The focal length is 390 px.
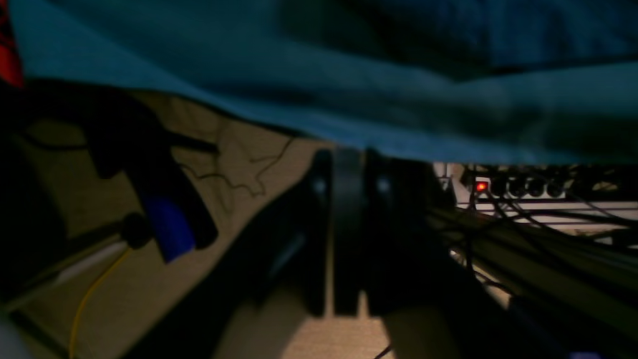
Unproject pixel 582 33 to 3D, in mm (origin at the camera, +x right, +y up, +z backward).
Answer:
(119, 66, -172)

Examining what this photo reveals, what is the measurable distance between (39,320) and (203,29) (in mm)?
1196

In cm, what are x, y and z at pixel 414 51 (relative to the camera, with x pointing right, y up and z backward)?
(4.5, 5.9, -18.2)

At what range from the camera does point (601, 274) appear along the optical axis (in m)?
0.228

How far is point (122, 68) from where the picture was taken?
6.97 inches

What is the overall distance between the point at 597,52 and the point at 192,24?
7.38 inches

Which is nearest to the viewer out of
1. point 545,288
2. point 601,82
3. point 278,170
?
point 601,82

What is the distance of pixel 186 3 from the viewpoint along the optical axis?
19.5 centimetres

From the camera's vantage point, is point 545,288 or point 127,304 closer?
point 545,288

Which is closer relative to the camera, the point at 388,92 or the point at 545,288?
the point at 388,92

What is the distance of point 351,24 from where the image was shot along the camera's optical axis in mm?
186

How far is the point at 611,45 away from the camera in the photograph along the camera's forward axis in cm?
17.0

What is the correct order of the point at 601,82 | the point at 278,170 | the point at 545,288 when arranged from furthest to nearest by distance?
1. the point at 278,170
2. the point at 545,288
3. the point at 601,82

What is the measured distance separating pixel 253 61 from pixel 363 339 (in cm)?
95.2

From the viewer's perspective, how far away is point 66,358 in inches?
41.51

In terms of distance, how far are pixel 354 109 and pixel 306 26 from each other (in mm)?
44

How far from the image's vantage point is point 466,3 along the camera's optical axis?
0.575 ft

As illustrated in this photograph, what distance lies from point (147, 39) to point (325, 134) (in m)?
0.096

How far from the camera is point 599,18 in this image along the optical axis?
17.1 centimetres

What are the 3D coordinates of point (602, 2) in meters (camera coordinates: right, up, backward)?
(0.127, 0.079, -0.171)

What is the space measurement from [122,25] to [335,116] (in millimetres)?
111

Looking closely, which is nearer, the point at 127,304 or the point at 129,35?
the point at 129,35

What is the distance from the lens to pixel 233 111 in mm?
186
